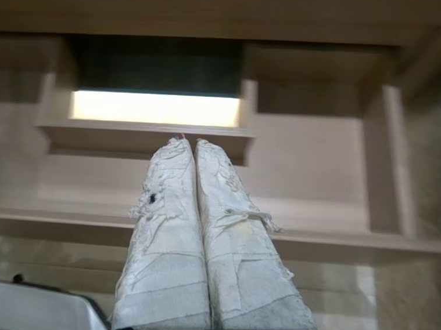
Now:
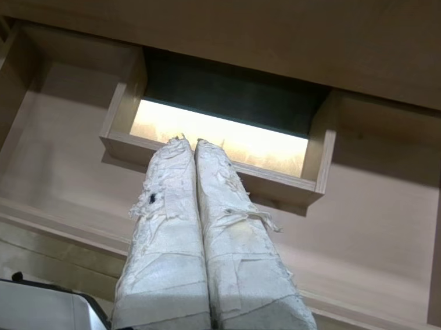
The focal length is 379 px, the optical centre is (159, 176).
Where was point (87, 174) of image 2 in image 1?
[35, 168]
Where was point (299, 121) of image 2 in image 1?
[226, 82]
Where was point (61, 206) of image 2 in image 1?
[15, 203]
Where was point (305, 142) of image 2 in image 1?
[236, 101]
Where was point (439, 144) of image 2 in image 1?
[351, 78]
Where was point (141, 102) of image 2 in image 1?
[76, 91]
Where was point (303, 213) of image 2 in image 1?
[243, 163]
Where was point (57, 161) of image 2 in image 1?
[3, 161]
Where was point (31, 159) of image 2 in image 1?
out of view
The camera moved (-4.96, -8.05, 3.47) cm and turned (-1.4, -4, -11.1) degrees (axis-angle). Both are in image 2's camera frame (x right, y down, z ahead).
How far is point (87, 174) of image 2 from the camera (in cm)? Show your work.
Match in image 1: (35, 168)
Lens distortion: small
Corrected for the turn = (35, 168) rotated by (1.4, 4, 11.1) degrees = (68, 138)
Shift in y = 138 - 174 = -36 px
Pixels from centre = 138 - 176 = -38 px
Depth = (focal length * move down - pixels from centre * move ahead) / shift = (379 * (-8.05) - (-38) * 3.47) / (-36) = (-3050.95 - (-131.86)) / (-36) = -2919.09 / (-36) = 81.1 cm
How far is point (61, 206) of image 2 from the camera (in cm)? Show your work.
Match in image 1: (15, 203)
Lens distortion: small
Corrected for the turn = (15, 203) rotated by (1.4, 4, 11.1) degrees = (43, 168)
Shift in y = 168 - 206 = -38 px
Pixels from centre = 168 - 176 = -8 px
Depth = (focal length * move down - pixels from centre * move ahead) / shift = (379 * (-8.05) - (-8) * 3.47) / (-38) = (-3050.95 - (-27.76)) / (-38) = -3023.19 / (-38) = 79.6 cm
